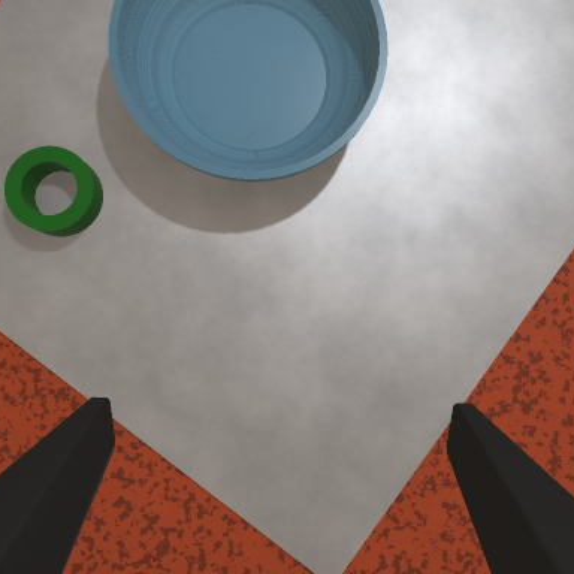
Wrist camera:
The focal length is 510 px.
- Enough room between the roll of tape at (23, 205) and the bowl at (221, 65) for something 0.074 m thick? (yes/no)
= no
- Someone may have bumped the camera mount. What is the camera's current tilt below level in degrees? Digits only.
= 85
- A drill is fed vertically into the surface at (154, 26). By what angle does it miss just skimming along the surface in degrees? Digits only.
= 42
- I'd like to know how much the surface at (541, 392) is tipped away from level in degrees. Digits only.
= 0
